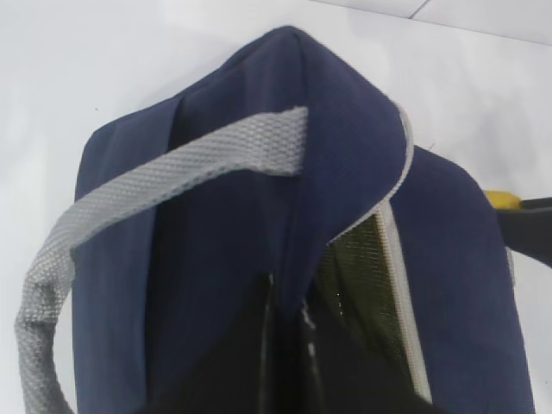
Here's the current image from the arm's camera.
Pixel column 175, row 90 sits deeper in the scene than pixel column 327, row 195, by 0.228 m.
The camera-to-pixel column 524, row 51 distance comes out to 0.526 m.
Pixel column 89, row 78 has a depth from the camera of 0.306 m.
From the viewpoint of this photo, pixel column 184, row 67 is 0.338 m away.
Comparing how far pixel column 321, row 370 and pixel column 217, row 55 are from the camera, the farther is pixel column 217, row 55.
